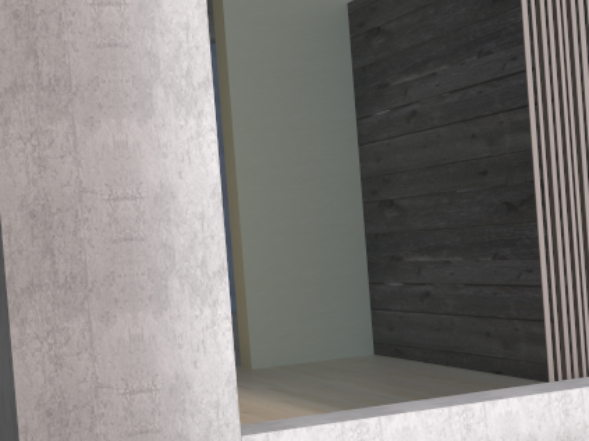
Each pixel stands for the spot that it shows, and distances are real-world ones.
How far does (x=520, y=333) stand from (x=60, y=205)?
3287mm

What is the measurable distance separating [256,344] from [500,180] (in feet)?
6.54

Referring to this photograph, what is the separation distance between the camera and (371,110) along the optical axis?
732cm

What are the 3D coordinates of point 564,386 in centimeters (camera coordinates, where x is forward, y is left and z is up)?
(373, -82, -51)

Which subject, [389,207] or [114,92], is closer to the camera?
[114,92]

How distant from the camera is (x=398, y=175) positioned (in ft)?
23.1

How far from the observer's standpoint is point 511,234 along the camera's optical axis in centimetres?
592

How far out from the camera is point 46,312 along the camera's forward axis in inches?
122

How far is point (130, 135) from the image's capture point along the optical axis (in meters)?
3.20

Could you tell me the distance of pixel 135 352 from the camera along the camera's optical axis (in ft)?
10.4

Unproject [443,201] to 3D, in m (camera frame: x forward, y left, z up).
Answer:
(6.55, -0.79, 0.10)

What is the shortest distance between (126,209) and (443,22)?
358 cm

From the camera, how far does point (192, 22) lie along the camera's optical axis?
3.27 m

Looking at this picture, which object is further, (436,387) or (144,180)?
(436,387)

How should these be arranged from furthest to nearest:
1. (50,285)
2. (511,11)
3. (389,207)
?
1. (389,207)
2. (511,11)
3. (50,285)

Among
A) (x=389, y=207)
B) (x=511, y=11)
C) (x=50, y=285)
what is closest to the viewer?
(x=50, y=285)

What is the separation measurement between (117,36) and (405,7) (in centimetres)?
382

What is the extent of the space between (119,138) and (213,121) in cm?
26

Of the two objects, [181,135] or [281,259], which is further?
[281,259]

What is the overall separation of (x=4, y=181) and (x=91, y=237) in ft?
0.84

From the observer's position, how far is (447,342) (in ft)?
21.7

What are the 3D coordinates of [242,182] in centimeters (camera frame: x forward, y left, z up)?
(726, 30, 22)

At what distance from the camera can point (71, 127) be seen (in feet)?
10.3
